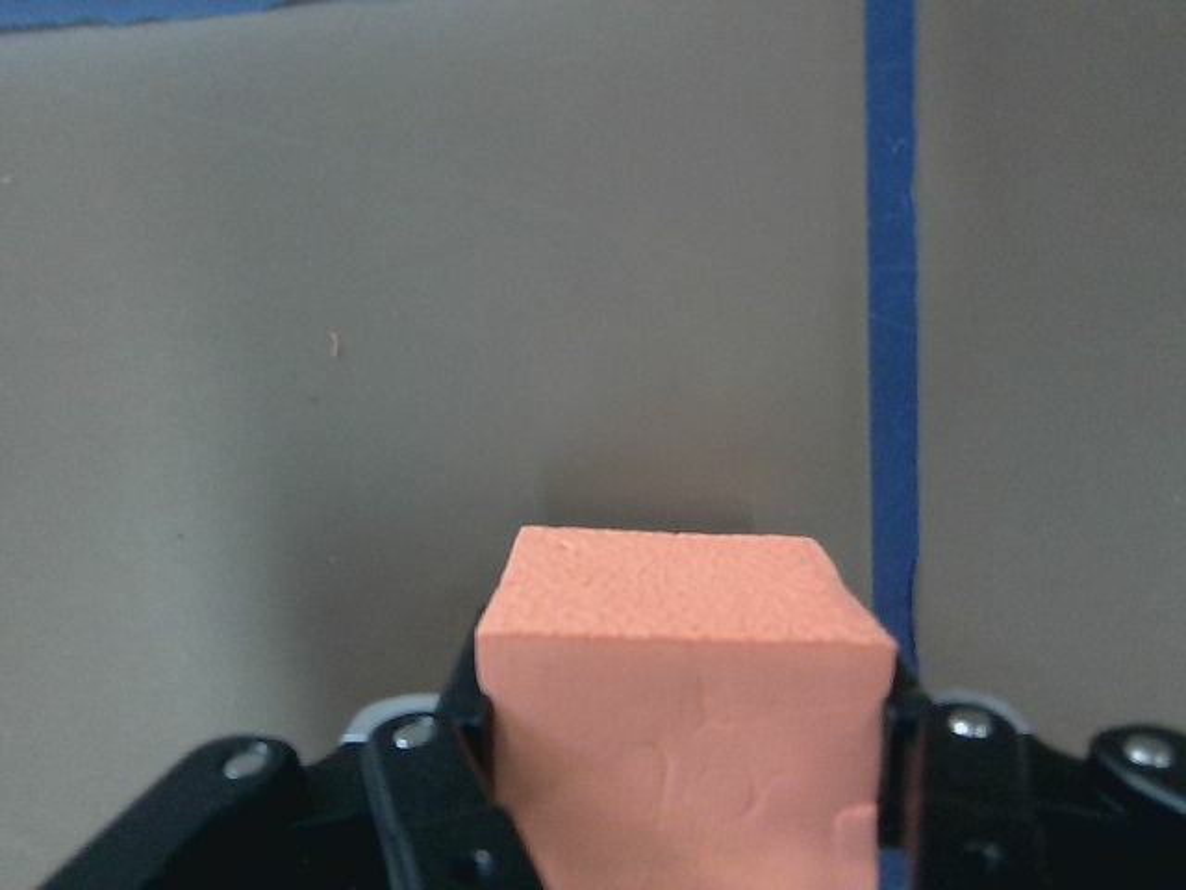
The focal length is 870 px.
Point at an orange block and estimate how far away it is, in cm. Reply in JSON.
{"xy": [686, 686], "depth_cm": 12.2}
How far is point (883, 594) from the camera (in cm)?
18.6
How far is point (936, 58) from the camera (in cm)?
17.0
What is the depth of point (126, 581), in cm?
19.4
